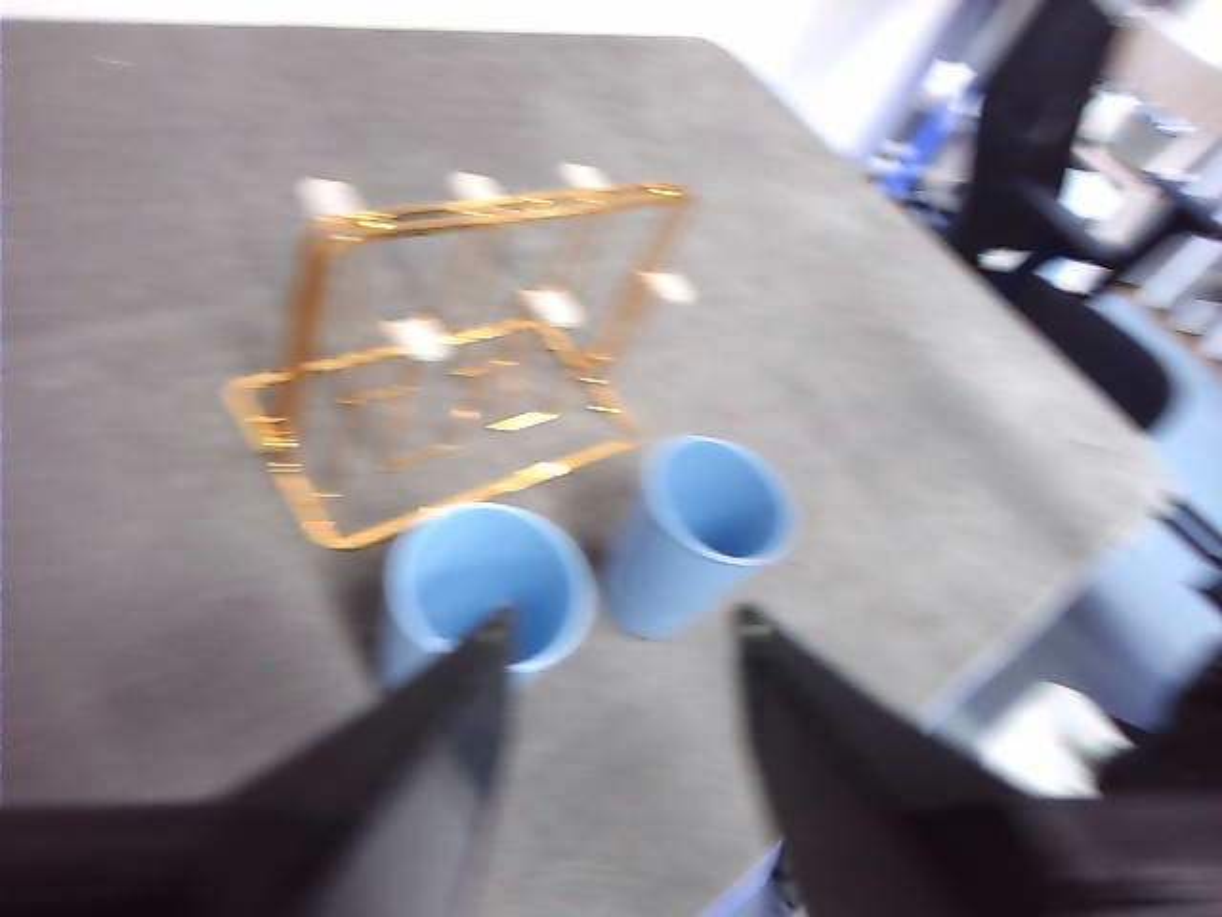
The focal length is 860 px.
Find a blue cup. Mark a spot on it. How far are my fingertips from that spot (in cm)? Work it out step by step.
Where the fingertips would meet: pixel (624, 634), depth ≈ 13.3 cm
Blue cup: pixel (711, 520), depth ≈ 50.6 cm
Forward = object depth − fingertip depth = 50.6 − 13.3 = 37.3 cm
Right of the fingertips ≈ 5.1 cm
Down from the fingertips ≈ 0.9 cm
Total distance = √(forward² + right² + down²) = √(37.3² + 5.1² + 0.9²) = 37.7 cm
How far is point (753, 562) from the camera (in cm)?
43.4
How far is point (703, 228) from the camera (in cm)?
80.9
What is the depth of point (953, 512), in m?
0.69
